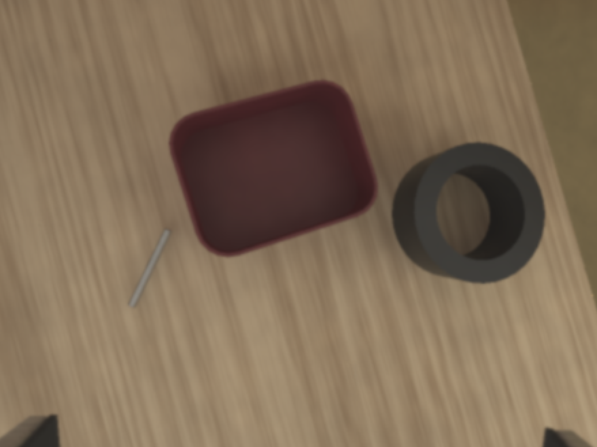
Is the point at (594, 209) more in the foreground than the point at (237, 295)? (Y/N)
N
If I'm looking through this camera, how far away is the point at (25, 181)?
0.329m
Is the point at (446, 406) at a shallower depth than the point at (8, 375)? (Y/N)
N
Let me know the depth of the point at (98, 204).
0.337m
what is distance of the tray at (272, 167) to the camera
0.354m
